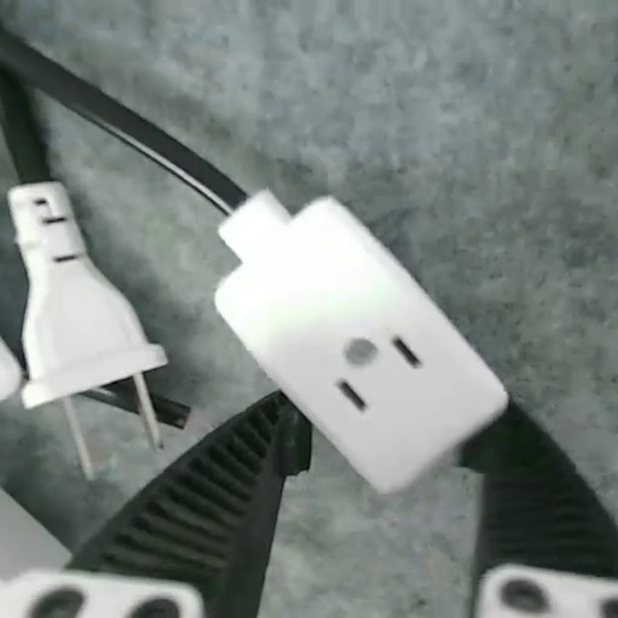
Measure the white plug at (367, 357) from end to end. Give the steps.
True size ≈ 5.4 cm
Opposite edges: (238, 210), (449, 450)
Size in pixels = √((449 − 238)² + (450 − 210)²) = 320 px
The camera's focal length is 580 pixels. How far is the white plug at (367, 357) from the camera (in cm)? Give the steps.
Distance from the camera = focal length × true size / size in pixels = 580 × 5.4 / 320 = 9.8 cm
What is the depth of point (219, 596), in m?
0.08
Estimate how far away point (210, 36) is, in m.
0.11
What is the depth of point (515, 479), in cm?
9.7
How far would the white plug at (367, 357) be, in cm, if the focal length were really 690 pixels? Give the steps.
Distance from the camera = focal length × true size / size in pixels = 690 × 5.4 / 320 = 11.6 cm
